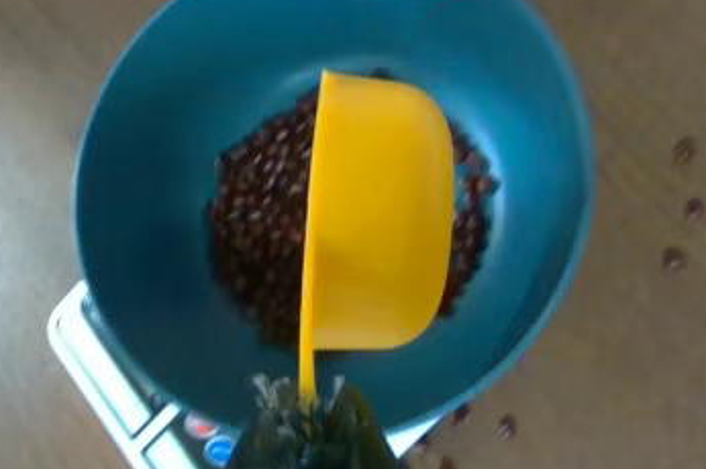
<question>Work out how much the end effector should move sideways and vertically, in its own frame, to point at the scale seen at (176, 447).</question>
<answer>Aligning the claw with the scale seen at (176, 447) in the gripper's frame takes 0.063 m to the left and 0.152 m down.</answer>
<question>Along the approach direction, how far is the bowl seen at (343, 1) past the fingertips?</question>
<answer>Along where the gripper points, the separation between its tips and the bowl seen at (343, 1) is 0.185 m.</answer>
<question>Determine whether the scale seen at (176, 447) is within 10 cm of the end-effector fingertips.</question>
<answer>No.</answer>
